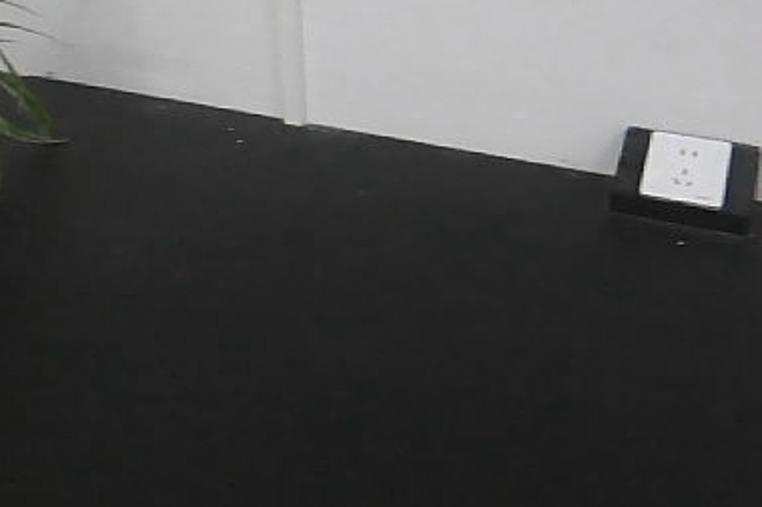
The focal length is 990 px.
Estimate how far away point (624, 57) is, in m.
1.106
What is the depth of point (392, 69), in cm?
122.9
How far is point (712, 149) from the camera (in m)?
1.098
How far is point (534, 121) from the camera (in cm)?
118.3
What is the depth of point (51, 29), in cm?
140.5
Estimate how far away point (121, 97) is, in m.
1.396
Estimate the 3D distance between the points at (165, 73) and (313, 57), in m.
0.232
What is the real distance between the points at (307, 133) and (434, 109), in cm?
17.8
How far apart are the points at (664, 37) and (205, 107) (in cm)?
61.9
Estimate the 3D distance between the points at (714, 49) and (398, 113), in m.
0.394
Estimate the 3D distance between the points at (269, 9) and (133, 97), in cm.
27.3
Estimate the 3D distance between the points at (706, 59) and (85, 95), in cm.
86.1
